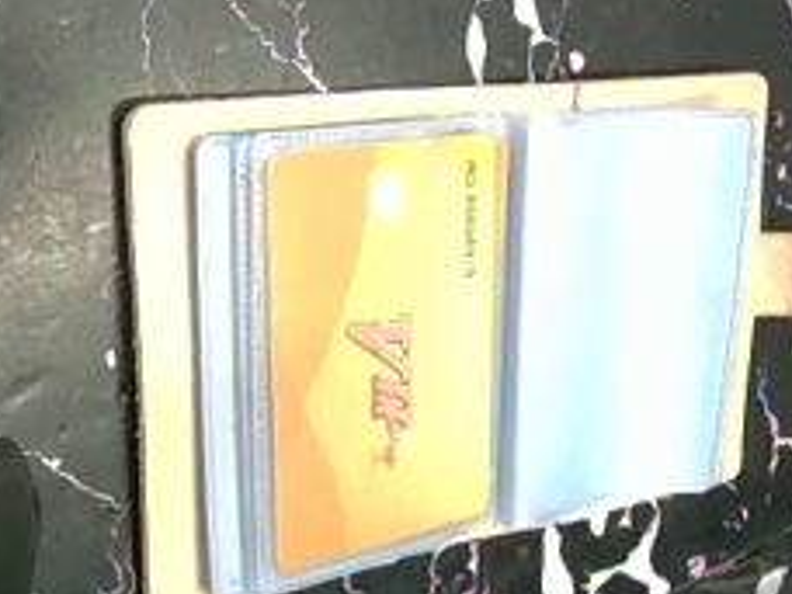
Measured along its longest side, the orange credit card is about 3.4 inches.
